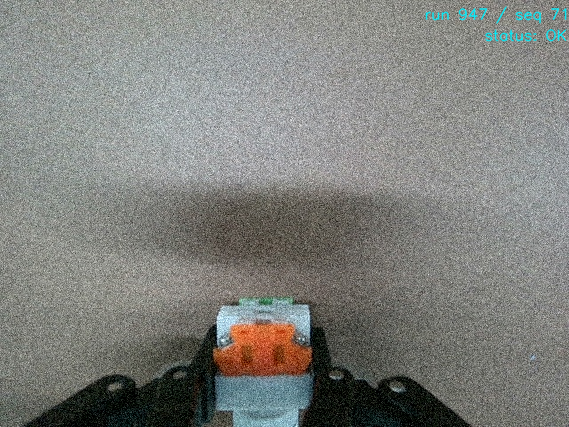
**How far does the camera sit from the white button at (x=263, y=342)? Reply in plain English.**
It's about 5.2 in away.

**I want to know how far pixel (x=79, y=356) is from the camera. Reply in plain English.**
The camera is 5.9 in from pixel (x=79, y=356).

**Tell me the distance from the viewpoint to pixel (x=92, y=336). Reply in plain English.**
The depth is 5.9 in.

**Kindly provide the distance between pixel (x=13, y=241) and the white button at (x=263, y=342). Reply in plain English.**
4.4 in or so.

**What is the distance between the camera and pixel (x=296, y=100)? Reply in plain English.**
That's 5.5 in.

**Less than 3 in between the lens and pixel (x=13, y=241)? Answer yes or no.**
no

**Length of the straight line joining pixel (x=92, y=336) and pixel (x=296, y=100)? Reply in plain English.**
5.3 in

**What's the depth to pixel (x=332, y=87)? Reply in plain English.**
Around 5.5 in.

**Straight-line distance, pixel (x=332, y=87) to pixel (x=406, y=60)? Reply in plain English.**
About 1.3 in apart.

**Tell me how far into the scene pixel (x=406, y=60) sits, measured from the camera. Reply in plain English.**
Roughly 5.5 in from the viewpoint.

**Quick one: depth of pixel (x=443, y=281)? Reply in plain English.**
It's about 6.1 in away.

